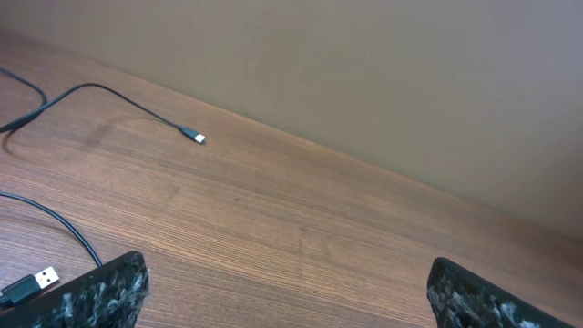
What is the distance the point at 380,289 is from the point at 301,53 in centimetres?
42.9

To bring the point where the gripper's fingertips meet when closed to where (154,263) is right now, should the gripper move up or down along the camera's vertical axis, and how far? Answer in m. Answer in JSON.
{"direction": "down", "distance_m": 0.057}

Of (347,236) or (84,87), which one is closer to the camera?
(347,236)

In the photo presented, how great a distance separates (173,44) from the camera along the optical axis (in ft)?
1.842

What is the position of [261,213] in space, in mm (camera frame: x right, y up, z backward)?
(-39, -63, -385)

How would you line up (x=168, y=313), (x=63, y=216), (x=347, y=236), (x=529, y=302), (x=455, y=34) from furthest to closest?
(x=455, y=34) > (x=529, y=302) > (x=347, y=236) > (x=63, y=216) > (x=168, y=313)

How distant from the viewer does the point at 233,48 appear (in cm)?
56.4

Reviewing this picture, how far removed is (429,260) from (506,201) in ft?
1.418

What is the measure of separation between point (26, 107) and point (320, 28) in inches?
18.24

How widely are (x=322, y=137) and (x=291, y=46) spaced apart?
0.656 ft

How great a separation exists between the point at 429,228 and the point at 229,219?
36.3 cm

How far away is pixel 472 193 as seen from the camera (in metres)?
0.714

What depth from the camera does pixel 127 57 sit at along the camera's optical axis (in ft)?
1.889

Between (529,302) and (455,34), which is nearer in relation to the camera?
(529,302)

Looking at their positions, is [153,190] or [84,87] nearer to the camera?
[153,190]

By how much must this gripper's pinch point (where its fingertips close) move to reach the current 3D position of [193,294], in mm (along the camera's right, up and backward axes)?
(-86, -81, -165)

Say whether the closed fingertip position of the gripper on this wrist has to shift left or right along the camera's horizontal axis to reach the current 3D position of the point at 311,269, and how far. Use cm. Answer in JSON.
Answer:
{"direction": "right", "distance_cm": 2.4}

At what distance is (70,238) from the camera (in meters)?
0.259

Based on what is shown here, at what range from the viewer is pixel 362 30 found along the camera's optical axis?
1.775ft

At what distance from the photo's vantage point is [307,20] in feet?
1.756

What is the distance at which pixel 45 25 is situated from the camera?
1.802 ft

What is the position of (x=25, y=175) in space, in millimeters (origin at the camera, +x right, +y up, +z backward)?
(-269, -11, -295)

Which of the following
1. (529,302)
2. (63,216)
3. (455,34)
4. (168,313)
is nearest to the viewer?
(168,313)

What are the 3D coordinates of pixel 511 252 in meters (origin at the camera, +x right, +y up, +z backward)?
(0.424, -0.170, -0.565)

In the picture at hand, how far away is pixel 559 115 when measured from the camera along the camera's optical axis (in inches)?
23.97

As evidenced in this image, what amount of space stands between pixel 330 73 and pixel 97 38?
0.453 m

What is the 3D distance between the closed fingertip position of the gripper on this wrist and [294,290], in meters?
0.230
